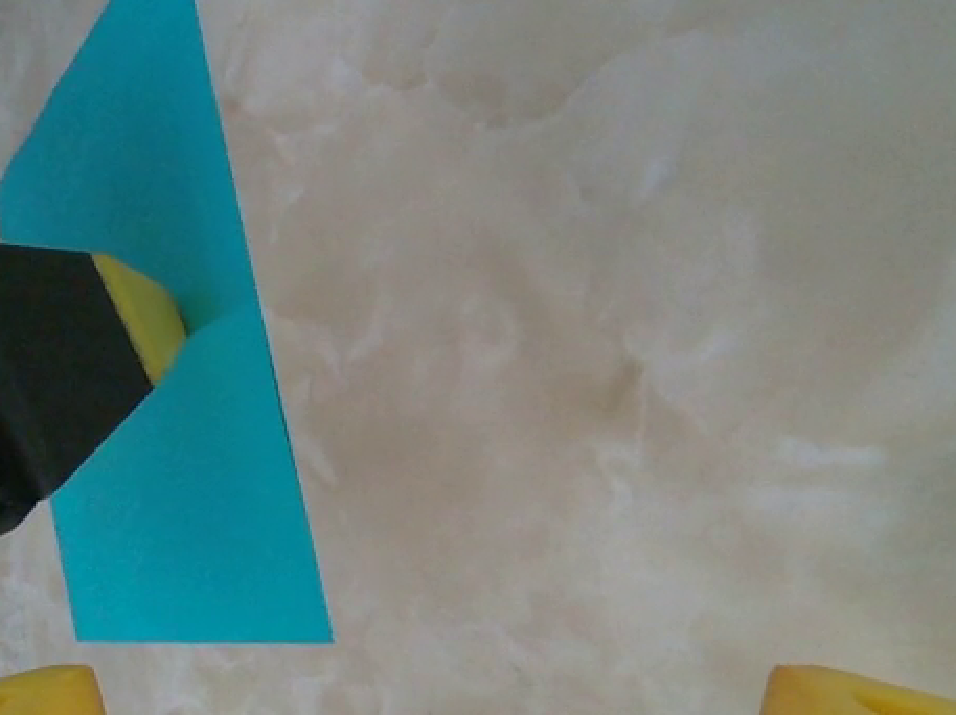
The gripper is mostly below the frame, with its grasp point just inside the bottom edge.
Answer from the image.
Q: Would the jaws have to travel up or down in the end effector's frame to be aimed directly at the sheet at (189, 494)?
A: Move the gripper down.
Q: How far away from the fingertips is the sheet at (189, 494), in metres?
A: Around 0.169 m to the sheet at (189, 494).
